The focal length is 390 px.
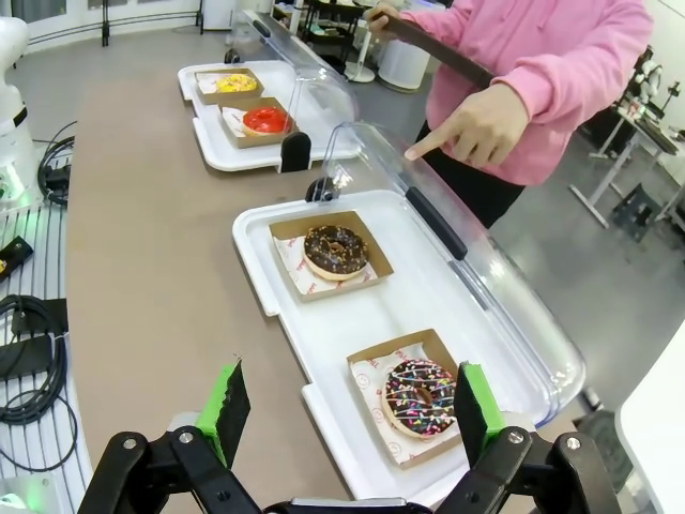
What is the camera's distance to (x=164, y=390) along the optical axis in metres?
0.393

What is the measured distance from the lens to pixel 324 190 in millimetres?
575

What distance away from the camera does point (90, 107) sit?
0.695 meters

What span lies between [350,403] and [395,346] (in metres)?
0.091

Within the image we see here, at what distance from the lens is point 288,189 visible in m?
0.651

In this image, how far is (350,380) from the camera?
0.448 meters

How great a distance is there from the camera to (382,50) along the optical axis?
319.7 cm

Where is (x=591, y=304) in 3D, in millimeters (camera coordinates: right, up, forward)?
(1524, -231, 2039)

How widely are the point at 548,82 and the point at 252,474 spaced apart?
58.3 centimetres

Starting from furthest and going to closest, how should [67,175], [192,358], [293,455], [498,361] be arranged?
1. [67,175]
2. [498,361]
3. [192,358]
4. [293,455]

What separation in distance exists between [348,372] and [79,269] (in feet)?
1.299

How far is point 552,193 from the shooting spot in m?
2.747

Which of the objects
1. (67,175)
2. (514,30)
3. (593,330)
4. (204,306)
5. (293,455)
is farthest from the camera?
(593,330)

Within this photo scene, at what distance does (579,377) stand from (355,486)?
250 millimetres

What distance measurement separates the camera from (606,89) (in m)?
0.454

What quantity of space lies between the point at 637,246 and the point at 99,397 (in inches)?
143.48

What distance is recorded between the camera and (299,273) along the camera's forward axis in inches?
20.99

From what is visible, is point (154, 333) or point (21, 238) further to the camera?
point (21, 238)

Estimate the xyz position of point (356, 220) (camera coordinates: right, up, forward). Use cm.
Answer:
(2.1, 7.2, 59.1)

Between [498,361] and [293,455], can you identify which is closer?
[293,455]

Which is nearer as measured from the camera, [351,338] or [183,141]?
[351,338]

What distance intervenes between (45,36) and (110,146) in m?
3.821

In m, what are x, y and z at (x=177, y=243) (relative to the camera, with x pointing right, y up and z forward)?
(-0.241, 0.034, 0.526)
